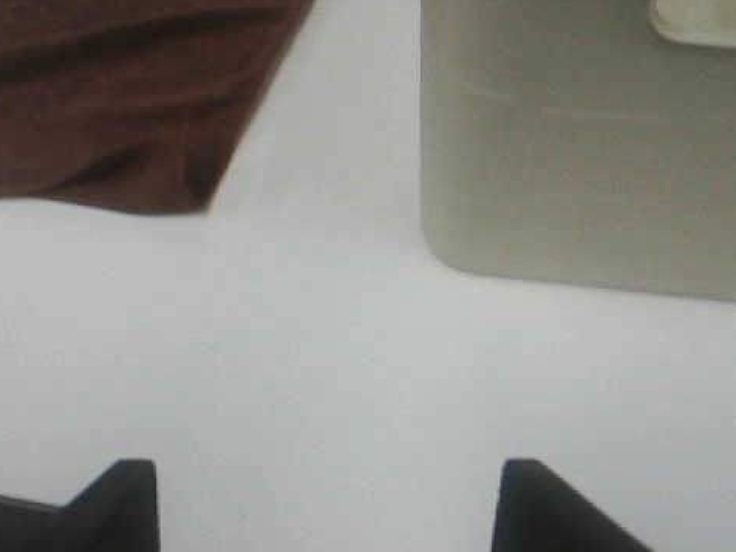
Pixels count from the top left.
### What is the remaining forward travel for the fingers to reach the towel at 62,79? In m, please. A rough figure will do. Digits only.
0.40

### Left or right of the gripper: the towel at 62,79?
left

